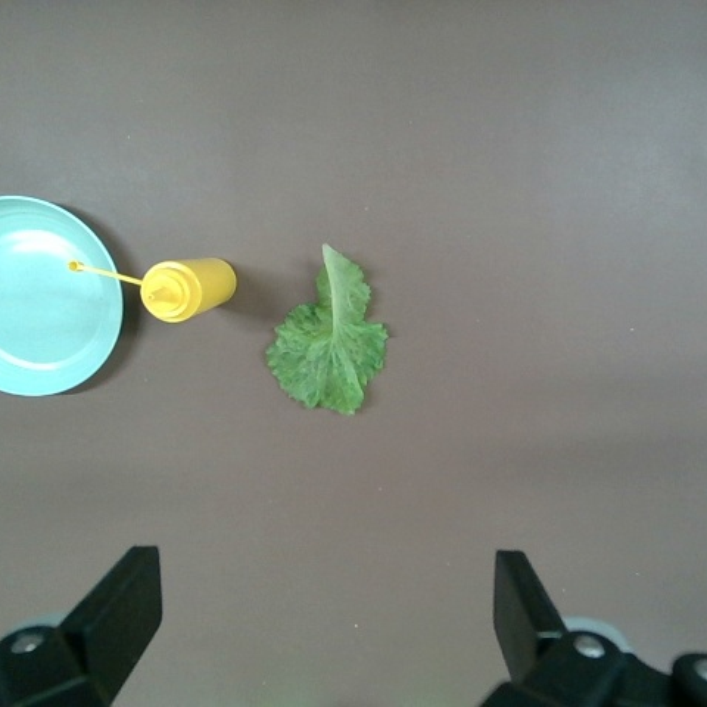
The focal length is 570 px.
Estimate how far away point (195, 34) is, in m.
0.542
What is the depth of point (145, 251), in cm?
57.9
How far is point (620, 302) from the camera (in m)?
0.589
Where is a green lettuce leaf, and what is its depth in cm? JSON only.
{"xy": [332, 343], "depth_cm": 57.8}
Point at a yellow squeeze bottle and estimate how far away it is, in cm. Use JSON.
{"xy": [189, 287], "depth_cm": 44.2}
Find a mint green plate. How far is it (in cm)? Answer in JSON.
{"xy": [13, 304], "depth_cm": 58.2}
